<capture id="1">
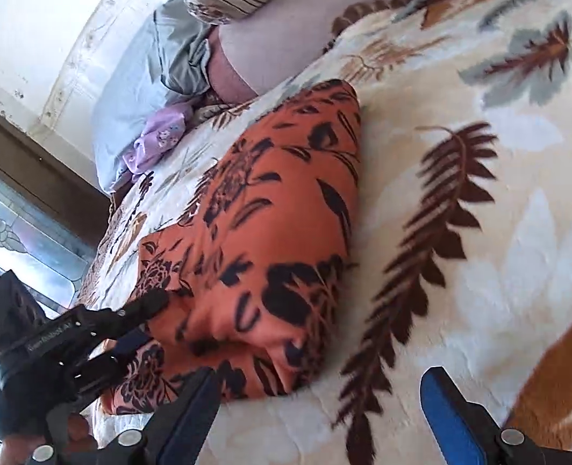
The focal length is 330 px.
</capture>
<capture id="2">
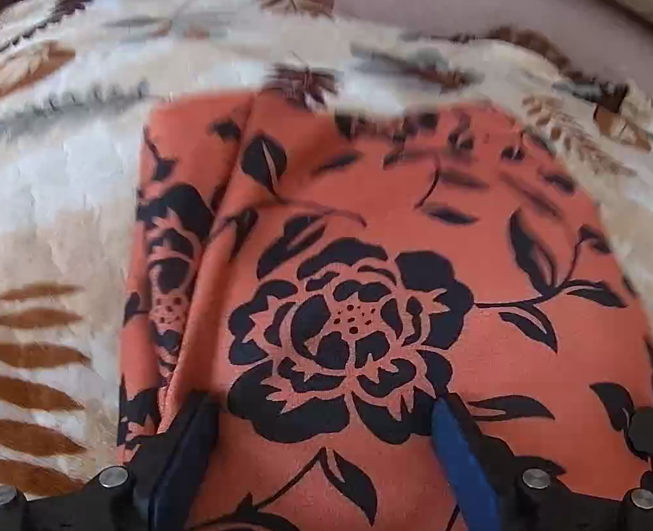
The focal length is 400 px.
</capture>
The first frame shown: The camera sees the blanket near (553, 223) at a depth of 12.6 centimeters.
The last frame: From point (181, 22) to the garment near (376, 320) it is 41.2 centimeters.
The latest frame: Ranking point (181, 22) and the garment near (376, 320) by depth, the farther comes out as point (181, 22).
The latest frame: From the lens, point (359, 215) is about 14.9 centimeters away.
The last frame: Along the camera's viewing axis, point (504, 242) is 15.1 centimeters out.
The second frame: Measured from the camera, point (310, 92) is 28.9 centimeters away.
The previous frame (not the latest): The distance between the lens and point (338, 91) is 29.2 centimeters.
